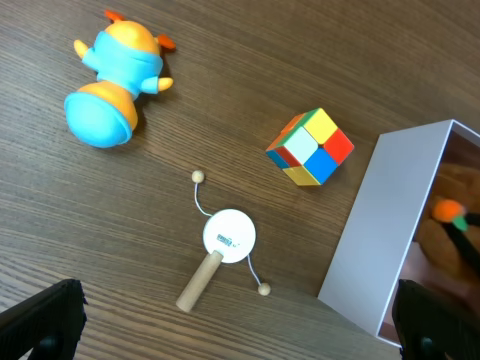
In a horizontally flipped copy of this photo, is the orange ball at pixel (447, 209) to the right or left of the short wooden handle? left
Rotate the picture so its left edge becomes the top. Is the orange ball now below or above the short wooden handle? below
